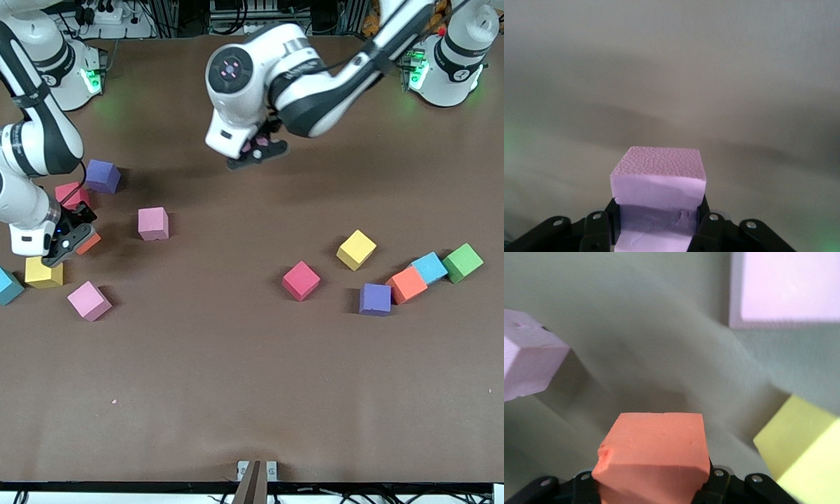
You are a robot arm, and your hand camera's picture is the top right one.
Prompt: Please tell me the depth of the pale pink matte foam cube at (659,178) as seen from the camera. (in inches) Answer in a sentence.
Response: The distance from the camera to the pale pink matte foam cube at (659,178) comes out to 5 in.

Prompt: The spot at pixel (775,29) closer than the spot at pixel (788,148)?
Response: Yep.

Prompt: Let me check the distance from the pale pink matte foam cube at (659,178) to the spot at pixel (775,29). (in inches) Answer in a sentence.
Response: The segment joining the pale pink matte foam cube at (659,178) and the spot at pixel (775,29) has a length of 9 in.

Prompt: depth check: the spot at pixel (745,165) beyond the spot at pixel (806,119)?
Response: Yep.

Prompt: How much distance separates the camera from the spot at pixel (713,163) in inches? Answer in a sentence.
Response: From the viewpoint of this photo, the spot at pixel (713,163) is 13 in away.

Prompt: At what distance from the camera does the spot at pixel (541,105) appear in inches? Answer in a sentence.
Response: The spot at pixel (541,105) has a depth from the camera of 13 in.

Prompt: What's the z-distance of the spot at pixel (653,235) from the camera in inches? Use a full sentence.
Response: The distance from the camera to the spot at pixel (653,235) comes out to 5 in.

